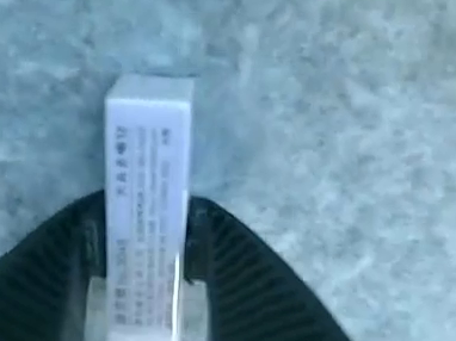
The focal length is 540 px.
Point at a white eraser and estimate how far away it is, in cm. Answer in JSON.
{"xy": [148, 131], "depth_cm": 9.8}
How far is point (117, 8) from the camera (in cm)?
10.6
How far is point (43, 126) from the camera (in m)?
0.114
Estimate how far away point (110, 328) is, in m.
0.118
